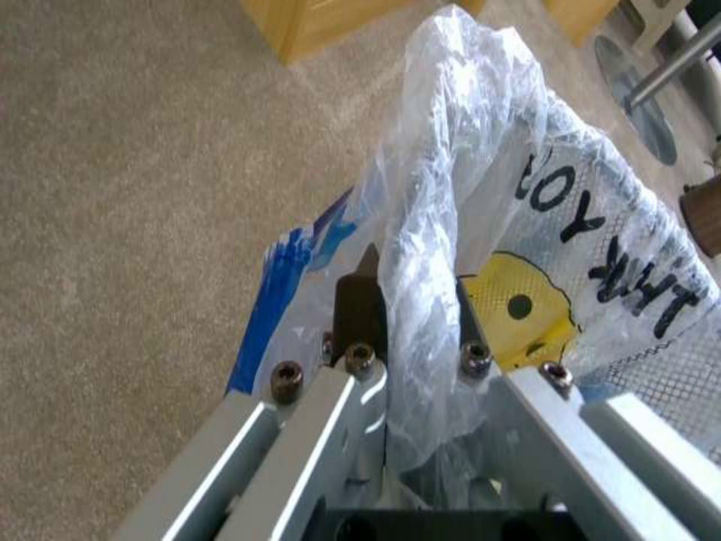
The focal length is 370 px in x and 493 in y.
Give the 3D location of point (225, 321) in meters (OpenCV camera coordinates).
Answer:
(-0.160, 0.047, 0.443)

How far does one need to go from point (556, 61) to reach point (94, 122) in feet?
4.599

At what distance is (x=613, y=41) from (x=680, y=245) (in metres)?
2.073

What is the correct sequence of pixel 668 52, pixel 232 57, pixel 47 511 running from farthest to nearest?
pixel 668 52 > pixel 232 57 > pixel 47 511

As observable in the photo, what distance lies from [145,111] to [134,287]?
0.189 metres

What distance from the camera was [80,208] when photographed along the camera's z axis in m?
0.410

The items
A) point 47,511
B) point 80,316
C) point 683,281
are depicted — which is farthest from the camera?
point 80,316

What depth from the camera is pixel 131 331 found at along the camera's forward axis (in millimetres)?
393

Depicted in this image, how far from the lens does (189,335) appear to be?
0.419 metres

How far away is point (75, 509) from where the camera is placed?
0.328 m

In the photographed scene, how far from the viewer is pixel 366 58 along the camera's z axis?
750mm

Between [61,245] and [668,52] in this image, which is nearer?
[61,245]

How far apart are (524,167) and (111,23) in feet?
1.863

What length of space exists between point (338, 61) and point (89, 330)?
0.531 meters

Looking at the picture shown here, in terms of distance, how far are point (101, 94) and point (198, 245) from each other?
191 millimetres

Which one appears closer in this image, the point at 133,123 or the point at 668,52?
the point at 133,123

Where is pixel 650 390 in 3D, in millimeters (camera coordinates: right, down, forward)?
(162, 51, 202)

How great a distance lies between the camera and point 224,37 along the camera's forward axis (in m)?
0.585

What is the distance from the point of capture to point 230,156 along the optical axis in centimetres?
52.1

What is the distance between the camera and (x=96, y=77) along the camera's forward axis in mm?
468

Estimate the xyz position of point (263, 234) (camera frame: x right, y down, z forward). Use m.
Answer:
(-0.130, -0.036, 0.507)

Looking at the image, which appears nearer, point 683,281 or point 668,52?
point 683,281

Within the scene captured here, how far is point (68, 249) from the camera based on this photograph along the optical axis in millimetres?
391
